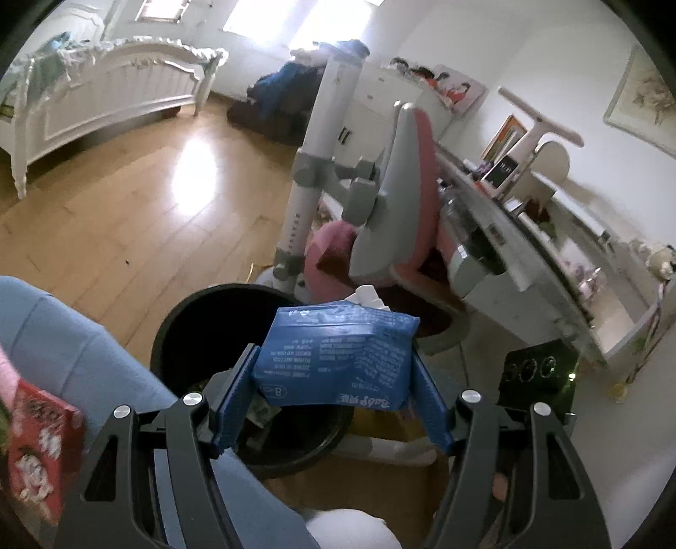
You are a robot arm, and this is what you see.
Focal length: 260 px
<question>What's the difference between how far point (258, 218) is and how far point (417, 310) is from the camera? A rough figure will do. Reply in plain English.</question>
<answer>Point (258, 218) sits 28 in further back.</answer>
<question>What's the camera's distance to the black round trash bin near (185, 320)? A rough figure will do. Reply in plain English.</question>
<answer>13 in from the camera.</answer>
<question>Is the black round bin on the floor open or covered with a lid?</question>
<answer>Open, with no lid</answer>
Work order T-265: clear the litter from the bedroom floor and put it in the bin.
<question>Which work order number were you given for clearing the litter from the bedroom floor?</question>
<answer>The work order number is T-265.</answer>
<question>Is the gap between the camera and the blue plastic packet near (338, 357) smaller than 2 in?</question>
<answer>no</answer>
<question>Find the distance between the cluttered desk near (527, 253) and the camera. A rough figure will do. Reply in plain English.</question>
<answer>Looks like 8 in.</answer>
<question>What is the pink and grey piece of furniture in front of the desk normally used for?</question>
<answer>Sitting on</answer>
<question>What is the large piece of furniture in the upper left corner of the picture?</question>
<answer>It is a white bed with a decorative panelled frame.</answer>
